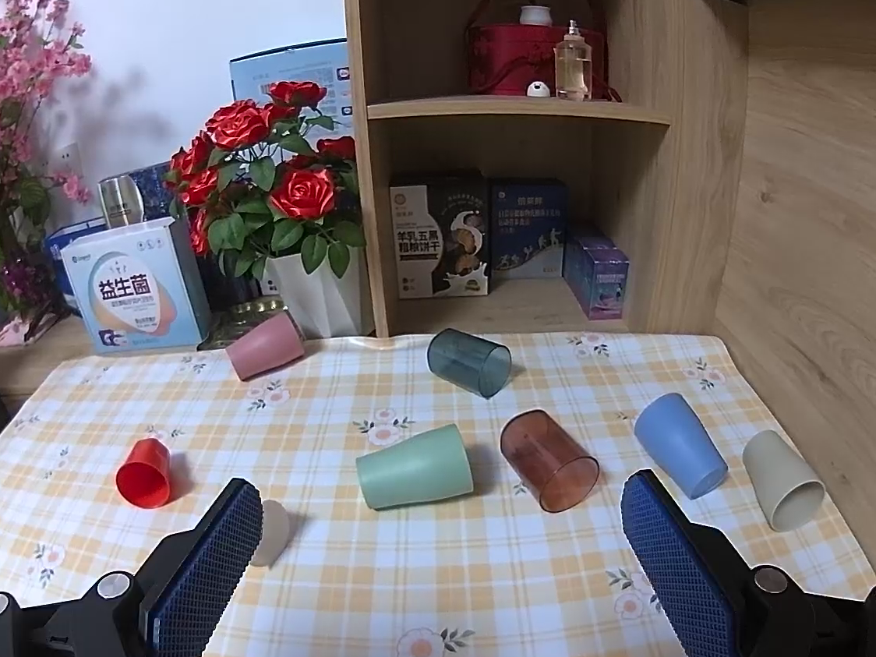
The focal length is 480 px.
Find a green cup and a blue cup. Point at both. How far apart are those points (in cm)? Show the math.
Green cup: pixel (421, 469), depth ≈ 44.3 cm
Blue cup: pixel (672, 434), depth ≈ 46.2 cm
Offset in the image plane ≈ 26.4 cm
Depth offset = 46.2 - 44.3 = 1.9 cm
Straight-line distance = √(offset in the image plane² + depth offset²) = √(26.4² + 1.9²) = 26.5 cm
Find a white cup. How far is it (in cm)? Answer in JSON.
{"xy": [789, 490], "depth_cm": 36.3}
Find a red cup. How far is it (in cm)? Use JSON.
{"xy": [143, 483], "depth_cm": 47.5}
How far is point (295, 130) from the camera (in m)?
0.56
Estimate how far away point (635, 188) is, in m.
0.70
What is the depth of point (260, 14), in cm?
73.9
